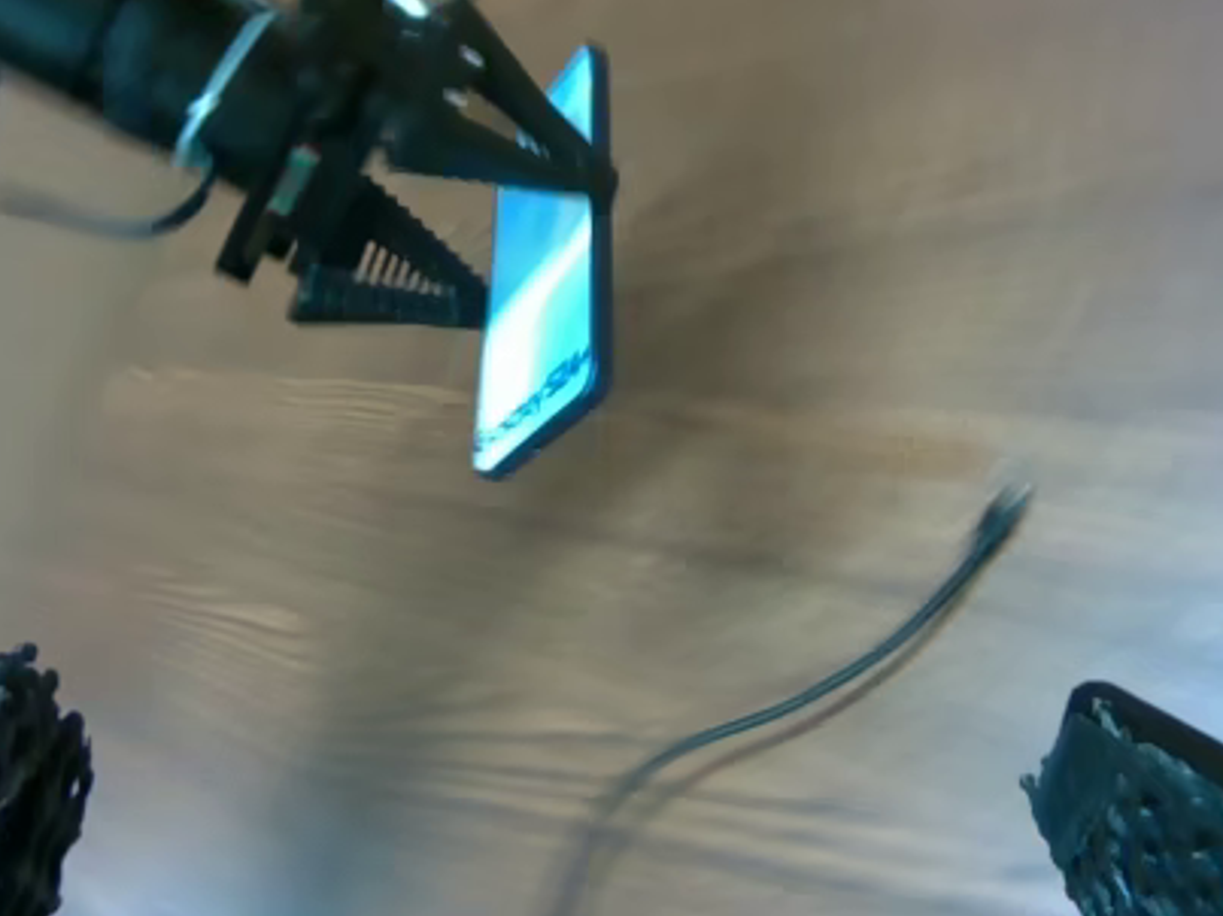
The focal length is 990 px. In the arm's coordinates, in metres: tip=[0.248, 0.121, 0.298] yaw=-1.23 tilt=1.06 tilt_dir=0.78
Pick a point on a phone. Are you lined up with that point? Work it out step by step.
Phone: pixel (544, 341)
Where the gripper would land if it went straight down: (1166, 838)
Error right in the picture ~ -0.116 m
Error up in the picture ~ 0.140 m
Picture right, in the arm's axes = (cos(yaw), sin(yaw)) = (cos(-1.23), sin(-1.23)) = (0.334, -0.942)
Picture up, in the arm's axes = (-sin(yaw), cos(yaw)) = (0.942, 0.334)
Move = error right * picture right + error up * picture up = -0.116 * (0.334, -0.942) + 0.140 * (0.942, 0.334) = (0.093, 0.156) m
Goal = tip + move = (0.248, 0.121) + (0.093, 0.156) = (0.341, 0.277) m
Length of the move = sqrt(0.093**2 + 0.156**2) = 0.182 m
Lined up (within 0.02 m)? 0.182 >= 0.02, so no
